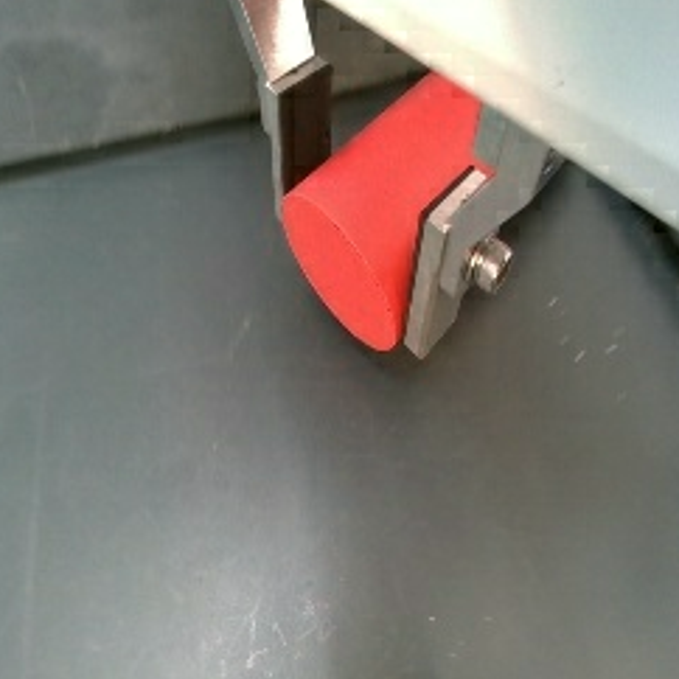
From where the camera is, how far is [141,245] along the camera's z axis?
0.19 m

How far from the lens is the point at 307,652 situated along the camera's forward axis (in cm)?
12.3

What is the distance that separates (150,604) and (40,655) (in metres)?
0.03

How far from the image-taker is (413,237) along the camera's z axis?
5.34 inches

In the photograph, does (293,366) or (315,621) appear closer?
(315,621)

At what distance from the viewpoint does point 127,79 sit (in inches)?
7.93

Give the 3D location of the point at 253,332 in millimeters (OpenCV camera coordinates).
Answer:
(-33, -2, 170)

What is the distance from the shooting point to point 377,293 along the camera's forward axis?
0.429 ft

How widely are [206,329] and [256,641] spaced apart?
8.7 cm

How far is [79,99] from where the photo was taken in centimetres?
19.9

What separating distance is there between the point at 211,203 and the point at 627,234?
0.601 feet

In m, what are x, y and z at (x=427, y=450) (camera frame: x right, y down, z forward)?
(0.030, 0.028, 0.150)

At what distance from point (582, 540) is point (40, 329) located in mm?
203

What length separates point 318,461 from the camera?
0.15m

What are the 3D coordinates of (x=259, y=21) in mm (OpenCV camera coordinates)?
(-23, -68, 125)

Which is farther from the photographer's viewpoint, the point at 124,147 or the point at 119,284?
the point at 124,147

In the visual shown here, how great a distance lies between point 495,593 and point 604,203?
0.14 m

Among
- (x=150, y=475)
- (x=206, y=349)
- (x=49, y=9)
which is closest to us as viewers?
(x=150, y=475)

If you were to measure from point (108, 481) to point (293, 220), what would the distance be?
0.09m

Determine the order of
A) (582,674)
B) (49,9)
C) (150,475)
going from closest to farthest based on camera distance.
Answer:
(582,674) < (150,475) < (49,9)

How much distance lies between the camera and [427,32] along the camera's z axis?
0.253 ft

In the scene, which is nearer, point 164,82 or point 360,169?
point 360,169

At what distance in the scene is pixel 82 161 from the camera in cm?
20.8
